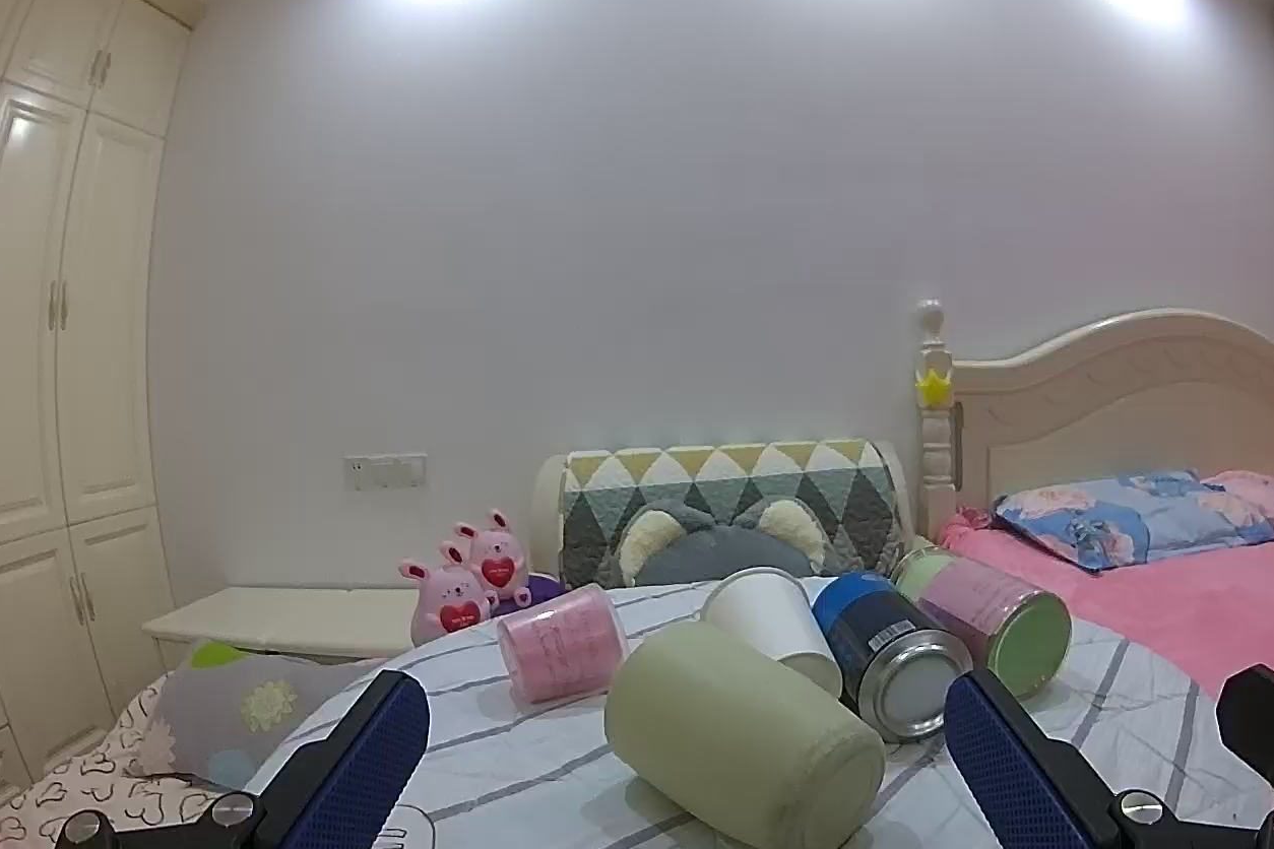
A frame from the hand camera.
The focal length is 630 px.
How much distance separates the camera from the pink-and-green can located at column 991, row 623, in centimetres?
Around 31.5 centimetres
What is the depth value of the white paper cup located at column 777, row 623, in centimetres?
Around 32.3 centimetres
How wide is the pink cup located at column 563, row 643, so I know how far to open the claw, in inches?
Around 3.0 inches
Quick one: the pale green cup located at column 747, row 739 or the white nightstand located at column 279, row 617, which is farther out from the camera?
The white nightstand
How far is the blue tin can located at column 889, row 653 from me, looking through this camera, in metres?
Around 0.286 metres
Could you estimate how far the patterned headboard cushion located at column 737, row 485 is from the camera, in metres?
Around 1.187 metres
